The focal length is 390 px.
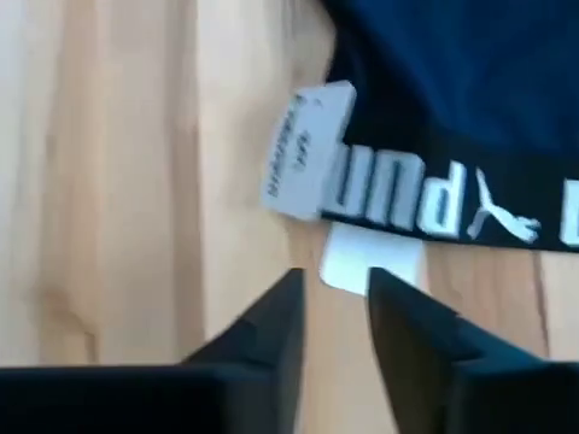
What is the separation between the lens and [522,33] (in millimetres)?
154

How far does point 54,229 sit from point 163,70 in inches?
3.15

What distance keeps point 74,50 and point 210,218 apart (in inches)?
3.73

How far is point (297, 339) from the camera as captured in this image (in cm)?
8.1

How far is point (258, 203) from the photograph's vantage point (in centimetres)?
15.7

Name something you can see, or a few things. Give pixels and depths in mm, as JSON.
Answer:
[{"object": "black waistband", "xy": [490, 210], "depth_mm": 149}, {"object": "white care label", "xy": [297, 150], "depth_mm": 156}]

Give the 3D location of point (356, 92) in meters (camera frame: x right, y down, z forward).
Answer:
(0.027, -0.050, 0.157)

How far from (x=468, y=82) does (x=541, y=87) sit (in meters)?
0.029

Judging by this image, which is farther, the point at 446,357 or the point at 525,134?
the point at 525,134

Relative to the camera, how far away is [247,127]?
0.160 m

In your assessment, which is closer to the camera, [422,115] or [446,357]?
[446,357]

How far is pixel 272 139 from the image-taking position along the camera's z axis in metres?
0.159

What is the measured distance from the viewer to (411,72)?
0.511 ft

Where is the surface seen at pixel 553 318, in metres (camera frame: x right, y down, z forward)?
(0.101, 0.039, 0.145)

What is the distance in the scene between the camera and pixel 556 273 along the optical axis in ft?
0.480

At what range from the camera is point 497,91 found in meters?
0.153

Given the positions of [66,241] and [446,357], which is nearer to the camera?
[446,357]

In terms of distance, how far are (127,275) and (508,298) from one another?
5.91 inches
